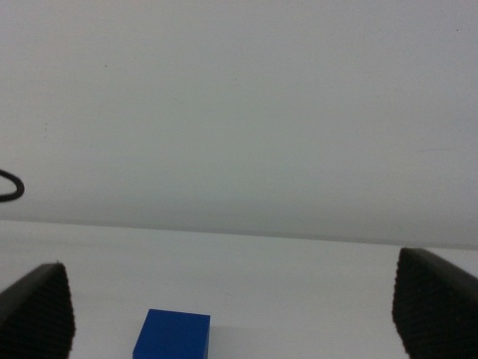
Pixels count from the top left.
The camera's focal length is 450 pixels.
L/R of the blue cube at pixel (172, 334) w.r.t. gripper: Left.
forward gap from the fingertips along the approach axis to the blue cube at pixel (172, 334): 0.202 m.
